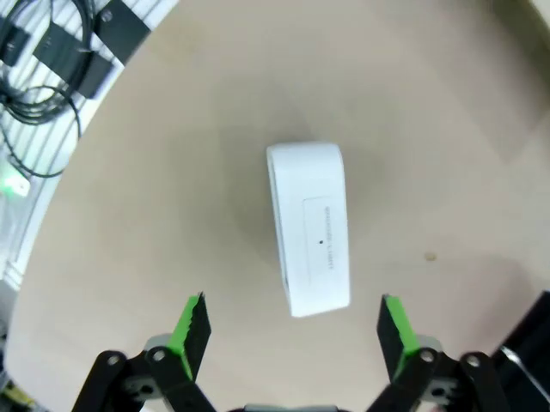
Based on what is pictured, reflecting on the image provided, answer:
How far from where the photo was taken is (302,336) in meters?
0.32

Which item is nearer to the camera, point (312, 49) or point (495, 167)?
point (312, 49)

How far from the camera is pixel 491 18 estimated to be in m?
0.24

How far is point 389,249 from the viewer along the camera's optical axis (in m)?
0.30

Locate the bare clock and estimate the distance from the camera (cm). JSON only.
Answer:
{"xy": [311, 227], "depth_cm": 21.6}

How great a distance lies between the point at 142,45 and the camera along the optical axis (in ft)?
0.78

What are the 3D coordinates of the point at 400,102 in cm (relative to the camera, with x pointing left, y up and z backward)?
(-11.8, 10.3, -26.4)

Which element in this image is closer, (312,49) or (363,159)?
(312,49)

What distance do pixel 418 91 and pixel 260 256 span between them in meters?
0.22

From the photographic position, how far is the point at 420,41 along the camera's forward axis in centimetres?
24.9

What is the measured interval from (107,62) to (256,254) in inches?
13.05

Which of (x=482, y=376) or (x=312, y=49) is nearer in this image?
(x=482, y=376)

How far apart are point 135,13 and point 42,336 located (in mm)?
460

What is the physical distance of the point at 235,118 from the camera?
0.26 metres

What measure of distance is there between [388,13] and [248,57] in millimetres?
143

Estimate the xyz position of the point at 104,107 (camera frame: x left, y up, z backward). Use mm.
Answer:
(159, 97, -248)

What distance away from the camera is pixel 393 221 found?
0.964 ft

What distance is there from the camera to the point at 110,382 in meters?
0.07
